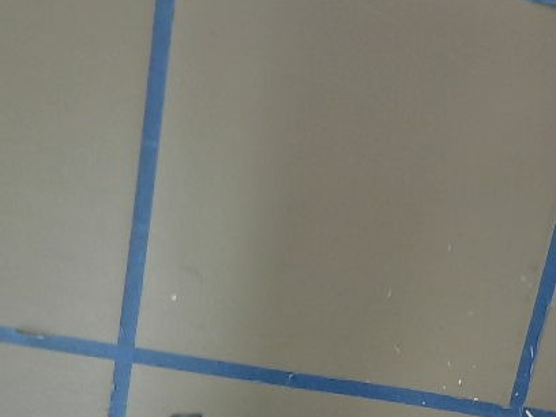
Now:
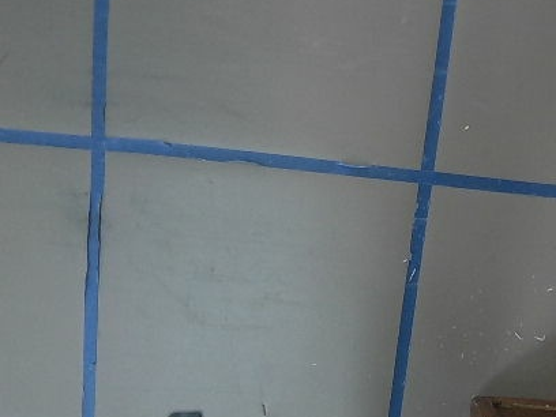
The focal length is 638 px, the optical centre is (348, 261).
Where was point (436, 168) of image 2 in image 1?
[137, 343]
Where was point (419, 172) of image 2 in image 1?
[115, 347]
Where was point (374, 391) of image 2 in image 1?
out of view
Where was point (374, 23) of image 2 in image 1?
[55, 166]
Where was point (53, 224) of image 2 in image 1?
out of view
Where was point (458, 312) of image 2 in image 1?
out of view
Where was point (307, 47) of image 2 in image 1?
out of view
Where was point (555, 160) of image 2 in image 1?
[284, 342]
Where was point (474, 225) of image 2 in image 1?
[185, 412]
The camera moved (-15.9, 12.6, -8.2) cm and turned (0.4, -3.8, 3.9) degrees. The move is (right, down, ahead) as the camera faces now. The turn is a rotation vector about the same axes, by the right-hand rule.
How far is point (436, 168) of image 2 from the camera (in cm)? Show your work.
Same point in image 1: (137, 343)
Lens distortion: small
Corrected for the turn = (137, 343) rotated by (-0.4, 3.8, -3.9) degrees = (189, 358)
Parallax in x = 189 - 436 = -247 px
Pixels from centre = 189 - 348 = -159 px
Depth = (focal length * move right - pixels from centre * move ahead) / parallax = (638 * (-15.9) - (-159) * (-8.2)) / (-247) = (-10144.2 - 1303.8) / (-247) = -11448 / (-247) = 46.3 cm
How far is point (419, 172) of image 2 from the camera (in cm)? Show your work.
Same point in image 1: (115, 347)
Lens distortion: small
Corrected for the turn = (115, 347) rotated by (-0.4, 3.8, -3.9) degrees = (168, 364)
Parallax in x = 168 - 419 = -251 px
Pixels from centre = 168 - 348 = -180 px
Depth = (focal length * move right - pixels from centre * move ahead) / parallax = (638 * (-15.9) - (-180) * (-8.2)) / (-251) = (-10144.2 - 1476) / (-251) = -11620.2 / (-251) = 46.3 cm
